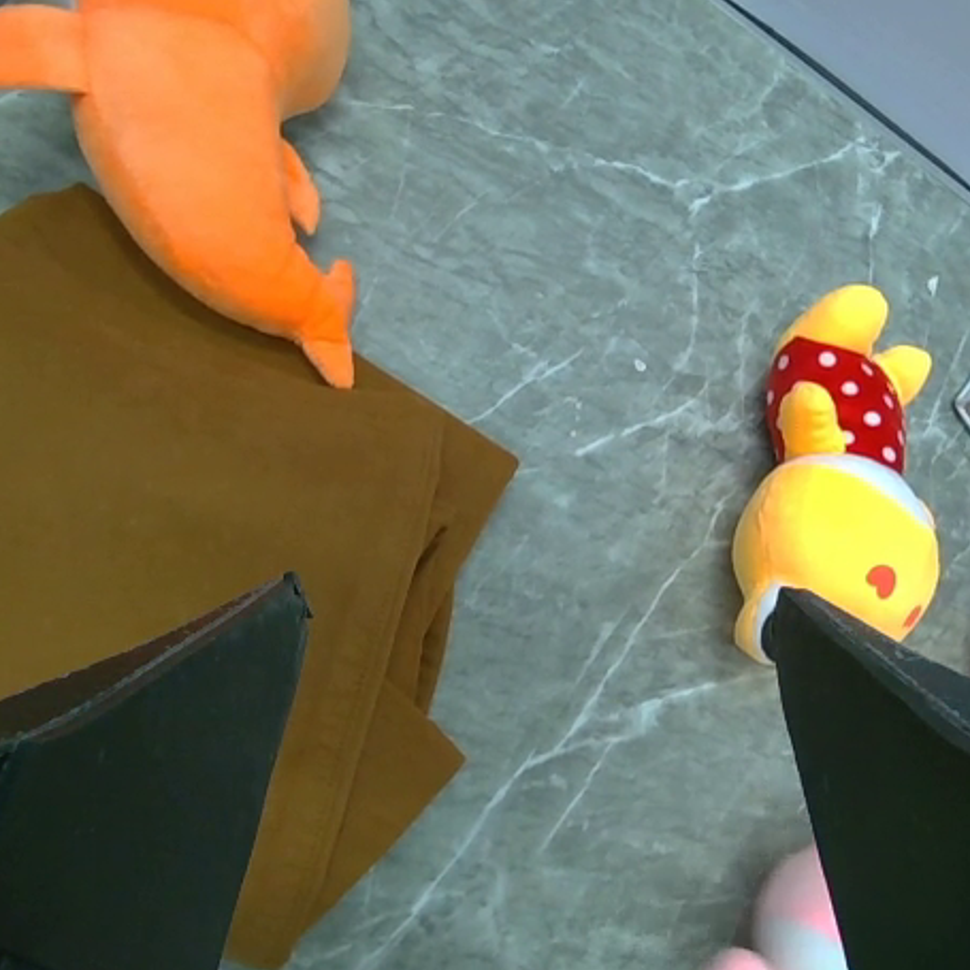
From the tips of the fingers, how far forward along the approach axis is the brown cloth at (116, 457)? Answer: 9.7 centimeters
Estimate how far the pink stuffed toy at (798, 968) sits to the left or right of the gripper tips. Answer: right: 9.4 centimeters
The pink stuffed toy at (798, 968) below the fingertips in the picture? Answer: yes
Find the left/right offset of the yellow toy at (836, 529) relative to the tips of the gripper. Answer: right: 12.1 centimeters
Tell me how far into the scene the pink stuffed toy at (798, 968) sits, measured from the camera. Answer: 32.0 centimeters
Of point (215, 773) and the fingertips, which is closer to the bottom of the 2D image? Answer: point (215, 773)
